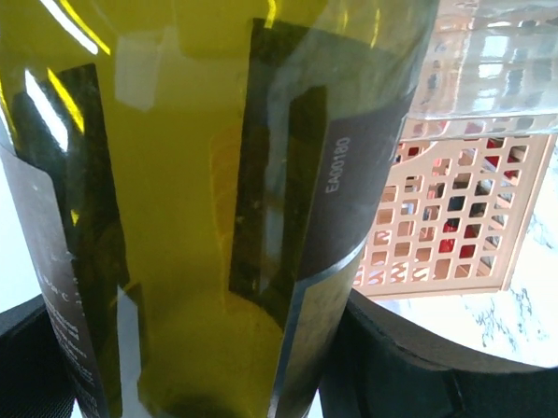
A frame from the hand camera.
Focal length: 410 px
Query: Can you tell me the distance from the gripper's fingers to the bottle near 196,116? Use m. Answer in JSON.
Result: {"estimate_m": 0.098}
